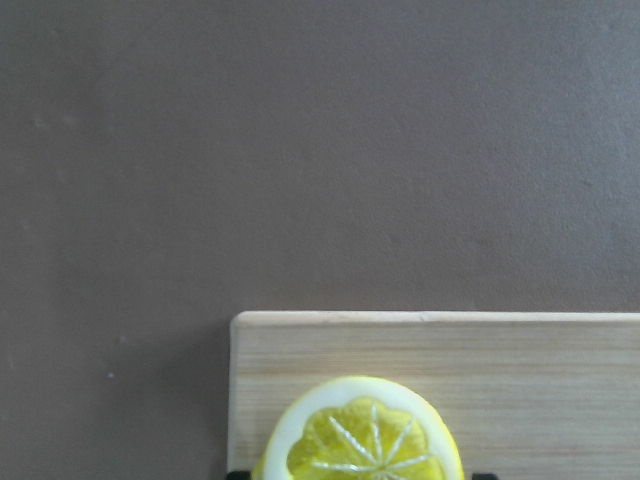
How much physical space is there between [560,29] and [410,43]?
5.9 cm

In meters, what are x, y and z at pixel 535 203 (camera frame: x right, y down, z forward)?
(0.081, -0.013, 0.174)

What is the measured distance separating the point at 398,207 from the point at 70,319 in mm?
130

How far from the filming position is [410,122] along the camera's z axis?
6.98 inches

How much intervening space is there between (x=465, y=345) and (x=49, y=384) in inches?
5.94

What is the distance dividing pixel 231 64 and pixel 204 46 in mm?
13

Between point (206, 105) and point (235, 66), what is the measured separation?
0.019 m

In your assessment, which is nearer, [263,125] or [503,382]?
[503,382]

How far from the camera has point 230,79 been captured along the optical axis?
0.179 m

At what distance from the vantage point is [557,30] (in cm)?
17.9

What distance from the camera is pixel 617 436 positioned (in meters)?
0.150

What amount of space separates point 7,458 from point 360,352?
0.137 m

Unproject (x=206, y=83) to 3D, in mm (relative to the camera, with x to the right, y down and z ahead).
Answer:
(-45, -60, 179)

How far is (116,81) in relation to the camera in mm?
180

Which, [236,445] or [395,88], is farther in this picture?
[395,88]

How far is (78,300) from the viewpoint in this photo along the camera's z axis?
0.569 ft

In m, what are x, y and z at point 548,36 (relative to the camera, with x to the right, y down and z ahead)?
(0.088, -0.078, 0.179)

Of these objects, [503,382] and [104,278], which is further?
[104,278]

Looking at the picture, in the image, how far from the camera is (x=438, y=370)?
0.501 feet

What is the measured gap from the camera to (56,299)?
0.569 ft

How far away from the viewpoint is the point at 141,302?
173 mm
